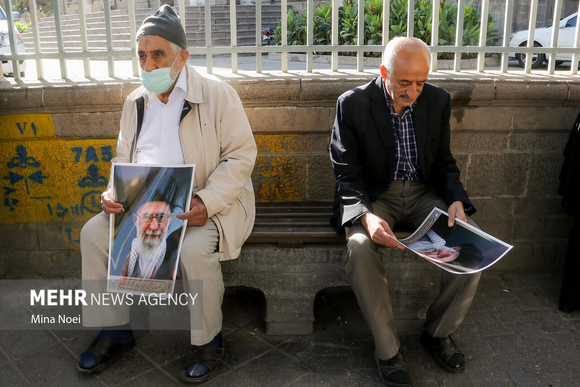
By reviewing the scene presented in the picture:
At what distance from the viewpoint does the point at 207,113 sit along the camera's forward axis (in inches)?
114

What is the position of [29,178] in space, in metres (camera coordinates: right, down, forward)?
(-1.99, -0.12, 3.88)

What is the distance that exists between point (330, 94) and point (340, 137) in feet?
2.23

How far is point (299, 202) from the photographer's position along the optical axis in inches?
151

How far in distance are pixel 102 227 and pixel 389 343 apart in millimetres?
1702

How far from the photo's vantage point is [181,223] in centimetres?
277

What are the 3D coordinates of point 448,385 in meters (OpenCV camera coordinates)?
(0.83, 1.01, 2.68)

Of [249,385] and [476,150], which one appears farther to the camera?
[476,150]

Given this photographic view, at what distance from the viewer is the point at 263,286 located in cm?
316

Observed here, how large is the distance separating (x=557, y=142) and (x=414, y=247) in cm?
198

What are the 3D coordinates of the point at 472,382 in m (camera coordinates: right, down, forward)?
(0.97, 1.00, 2.70)

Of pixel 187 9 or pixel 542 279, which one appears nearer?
pixel 542 279

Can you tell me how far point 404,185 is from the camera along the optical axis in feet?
10.4

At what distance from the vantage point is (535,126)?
3844 mm

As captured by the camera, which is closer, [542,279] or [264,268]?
[264,268]

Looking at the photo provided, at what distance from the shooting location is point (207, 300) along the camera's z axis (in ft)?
8.96

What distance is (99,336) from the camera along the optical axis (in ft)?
9.46

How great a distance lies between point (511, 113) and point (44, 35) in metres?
19.9

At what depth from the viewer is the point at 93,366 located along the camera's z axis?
275 centimetres

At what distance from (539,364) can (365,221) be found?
1274mm

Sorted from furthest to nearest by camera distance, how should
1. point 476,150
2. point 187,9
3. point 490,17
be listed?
point 187,9 > point 490,17 > point 476,150

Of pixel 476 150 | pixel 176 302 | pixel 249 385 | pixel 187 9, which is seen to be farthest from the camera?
pixel 187 9

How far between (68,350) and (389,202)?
2.12 metres
